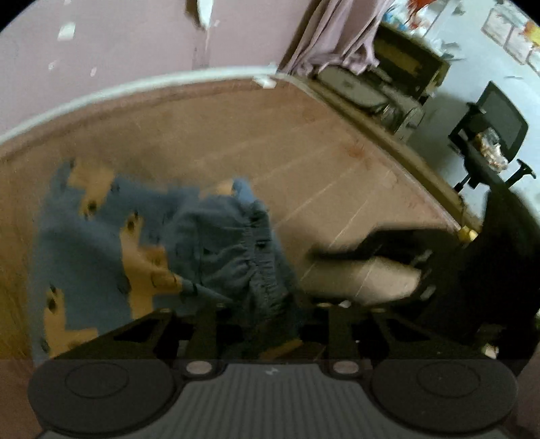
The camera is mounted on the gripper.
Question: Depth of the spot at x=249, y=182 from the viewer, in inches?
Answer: 11.7 in, roughly.

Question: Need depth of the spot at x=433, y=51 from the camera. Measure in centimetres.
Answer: Somewhere near 55.6 cm.

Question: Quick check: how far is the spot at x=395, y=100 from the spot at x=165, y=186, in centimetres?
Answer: About 67.0 cm apart.

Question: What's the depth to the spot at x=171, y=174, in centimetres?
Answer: 25.5 cm.

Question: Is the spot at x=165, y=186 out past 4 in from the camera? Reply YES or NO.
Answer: YES

